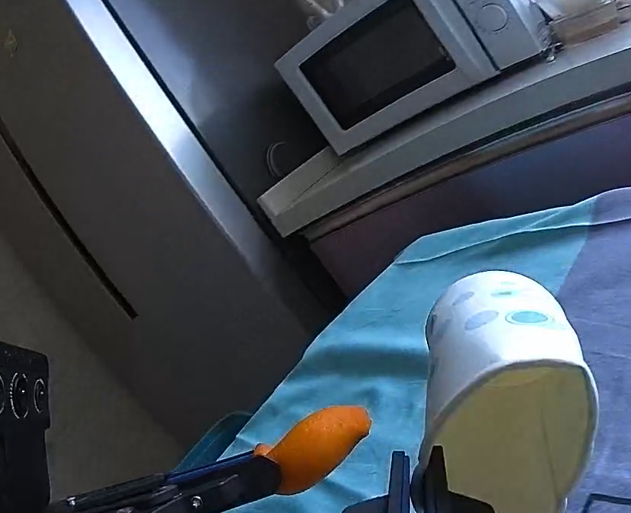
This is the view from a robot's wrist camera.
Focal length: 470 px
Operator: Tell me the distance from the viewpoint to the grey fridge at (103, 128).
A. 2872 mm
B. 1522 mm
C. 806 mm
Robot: C.
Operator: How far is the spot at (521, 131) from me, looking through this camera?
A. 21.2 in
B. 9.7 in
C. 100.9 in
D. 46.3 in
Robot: A.
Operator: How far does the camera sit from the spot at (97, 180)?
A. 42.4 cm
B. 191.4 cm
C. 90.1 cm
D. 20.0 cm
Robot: C.
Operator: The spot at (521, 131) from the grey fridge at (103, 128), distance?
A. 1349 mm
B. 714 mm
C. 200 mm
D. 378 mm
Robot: B.
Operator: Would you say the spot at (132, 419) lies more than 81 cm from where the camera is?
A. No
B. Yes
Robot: B.
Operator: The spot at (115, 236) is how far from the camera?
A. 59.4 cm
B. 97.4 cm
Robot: B.
